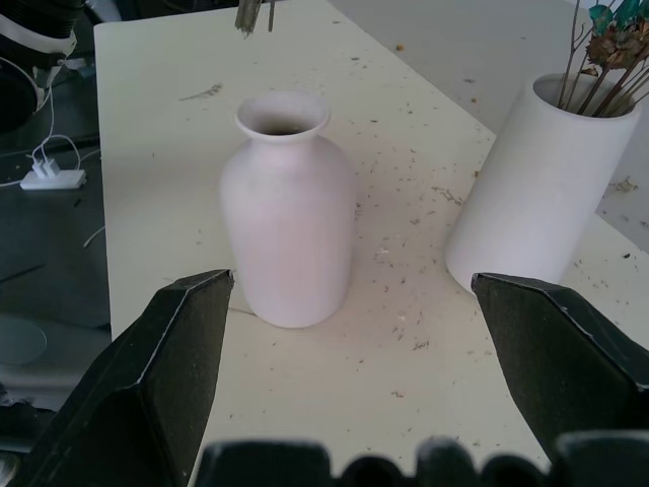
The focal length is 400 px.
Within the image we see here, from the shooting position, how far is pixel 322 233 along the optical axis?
220 millimetres

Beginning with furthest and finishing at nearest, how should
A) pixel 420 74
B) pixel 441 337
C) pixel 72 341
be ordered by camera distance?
pixel 420 74 → pixel 72 341 → pixel 441 337

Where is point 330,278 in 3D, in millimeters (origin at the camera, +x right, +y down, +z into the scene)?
(7, 22, 253)

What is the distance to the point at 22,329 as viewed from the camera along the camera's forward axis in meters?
0.42

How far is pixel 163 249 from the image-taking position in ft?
1.06

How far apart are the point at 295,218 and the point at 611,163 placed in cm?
17.3

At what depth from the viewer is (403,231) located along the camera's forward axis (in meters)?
0.34

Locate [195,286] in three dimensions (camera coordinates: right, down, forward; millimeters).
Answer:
(-25, 9, 81)

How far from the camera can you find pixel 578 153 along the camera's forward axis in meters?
0.20

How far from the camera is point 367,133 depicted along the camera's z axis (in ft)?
1.45

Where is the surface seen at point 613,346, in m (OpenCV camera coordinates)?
(0.047, 0.017, 0.063)

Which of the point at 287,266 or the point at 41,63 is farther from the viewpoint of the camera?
the point at 41,63

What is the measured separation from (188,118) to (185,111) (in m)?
0.02

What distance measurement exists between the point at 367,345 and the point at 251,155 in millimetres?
149

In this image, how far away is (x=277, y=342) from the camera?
27.1cm

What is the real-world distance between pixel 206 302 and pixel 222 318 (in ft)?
0.05

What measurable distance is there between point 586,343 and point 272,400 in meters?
0.21

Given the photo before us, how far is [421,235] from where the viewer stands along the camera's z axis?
33.9cm

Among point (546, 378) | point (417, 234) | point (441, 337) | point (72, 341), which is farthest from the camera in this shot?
point (72, 341)

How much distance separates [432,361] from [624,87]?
7.52 inches

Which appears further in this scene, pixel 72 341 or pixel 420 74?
pixel 420 74

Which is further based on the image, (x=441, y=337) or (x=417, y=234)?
(x=417, y=234)

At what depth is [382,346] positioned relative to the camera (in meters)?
0.27
